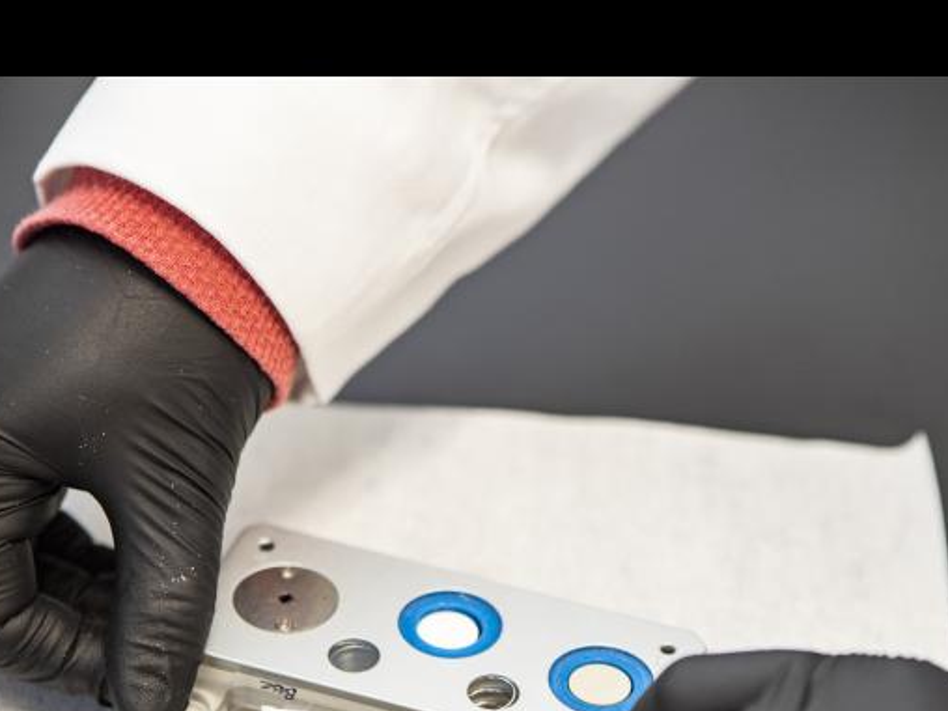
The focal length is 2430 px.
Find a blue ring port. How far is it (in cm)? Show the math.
Pixel: (603, 659)
Opposite edges: (549, 678), (652, 680)
Size in the image = sqrt((652 - 549)^2 + (680 - 678)^2) = 103 px
True size ≈ 2.5 cm
Distance = focal length * true size / size in the image = 2430 * 2.5 / 103 = 59.0 cm
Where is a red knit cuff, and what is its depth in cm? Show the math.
Pixel: (176, 262)
Opposite edges: (68, 187), (295, 351)
Size in the image = sqrt((295 - 68)^2 + (351 - 187)^2) = 280 px
True size ≈ 7.0 cm
Distance = focal length * true size / size in the image = 2430 * 7.0 / 280 = 60.8 cm
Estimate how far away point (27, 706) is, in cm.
59.7
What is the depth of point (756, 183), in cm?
82.7
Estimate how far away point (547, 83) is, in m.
0.665
